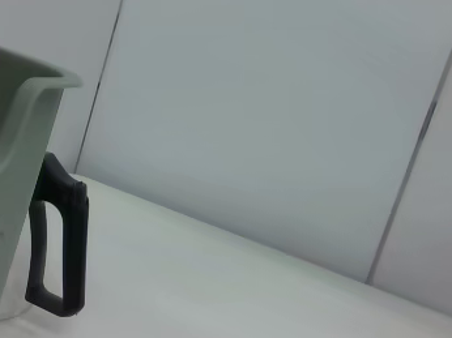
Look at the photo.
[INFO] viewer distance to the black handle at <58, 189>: 20.1 in
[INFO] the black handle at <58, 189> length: 3.9 in
